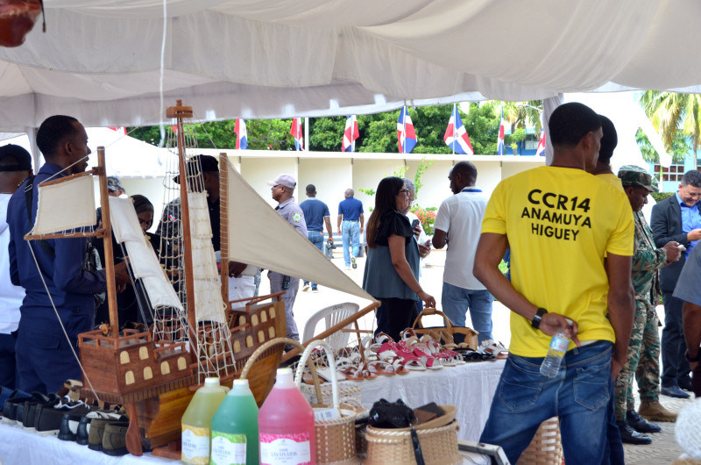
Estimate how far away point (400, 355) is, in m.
3.604
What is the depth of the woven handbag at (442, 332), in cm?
410.5
